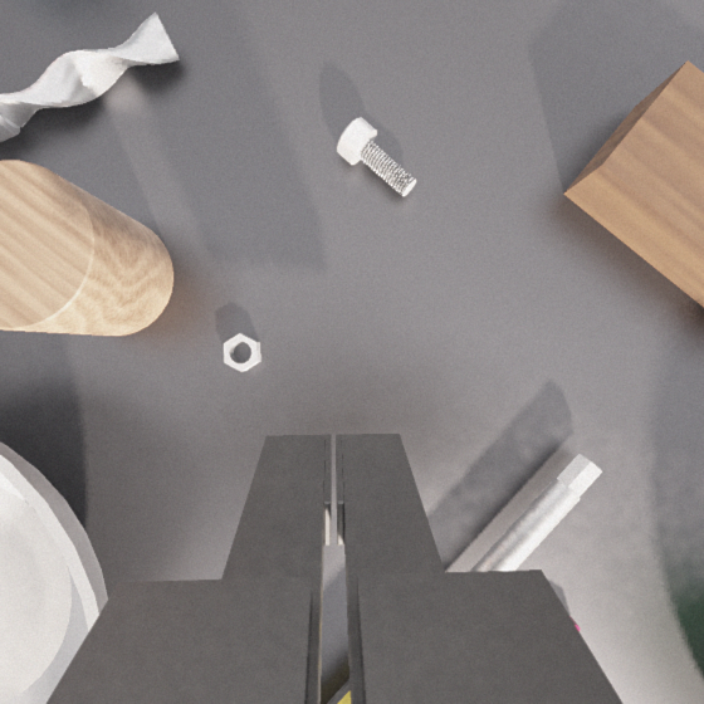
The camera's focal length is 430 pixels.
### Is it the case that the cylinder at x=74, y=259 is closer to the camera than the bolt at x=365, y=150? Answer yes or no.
yes

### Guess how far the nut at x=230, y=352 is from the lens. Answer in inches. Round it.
5 inches

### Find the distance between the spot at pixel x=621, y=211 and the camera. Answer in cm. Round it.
12 centimetres

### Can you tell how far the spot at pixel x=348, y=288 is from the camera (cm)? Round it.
13 centimetres

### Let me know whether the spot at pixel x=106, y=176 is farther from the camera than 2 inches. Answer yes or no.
yes

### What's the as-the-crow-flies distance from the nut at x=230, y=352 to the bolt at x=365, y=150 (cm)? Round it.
7 centimetres

